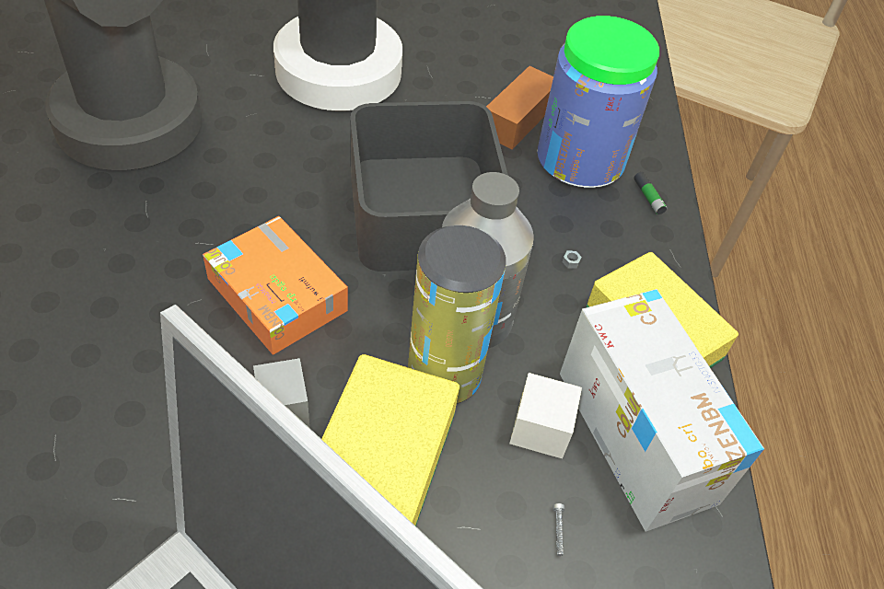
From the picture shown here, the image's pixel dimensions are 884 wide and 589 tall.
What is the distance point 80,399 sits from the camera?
0.565 meters

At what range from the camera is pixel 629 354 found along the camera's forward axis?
528mm

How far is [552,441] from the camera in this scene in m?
0.553

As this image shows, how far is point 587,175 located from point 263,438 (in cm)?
44.4

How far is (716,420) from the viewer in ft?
1.649

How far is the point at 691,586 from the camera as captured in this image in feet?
1.702

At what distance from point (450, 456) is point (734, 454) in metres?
0.181

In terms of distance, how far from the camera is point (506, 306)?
587mm

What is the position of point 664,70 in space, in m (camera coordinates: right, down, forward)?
(0.227, -0.229, 0.855)

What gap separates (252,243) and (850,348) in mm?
1623

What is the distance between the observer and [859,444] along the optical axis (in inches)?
66.98

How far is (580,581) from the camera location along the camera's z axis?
0.515 m

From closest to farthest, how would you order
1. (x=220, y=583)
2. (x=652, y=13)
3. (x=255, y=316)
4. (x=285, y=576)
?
(x=285, y=576), (x=220, y=583), (x=255, y=316), (x=652, y=13)

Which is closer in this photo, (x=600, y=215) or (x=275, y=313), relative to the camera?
(x=275, y=313)

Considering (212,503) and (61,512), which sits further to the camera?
(61,512)

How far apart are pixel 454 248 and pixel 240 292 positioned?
181mm

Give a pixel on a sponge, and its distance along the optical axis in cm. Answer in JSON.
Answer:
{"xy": [393, 429], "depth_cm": 52.5}

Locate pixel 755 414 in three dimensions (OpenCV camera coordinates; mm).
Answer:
(647, 248, 1725)
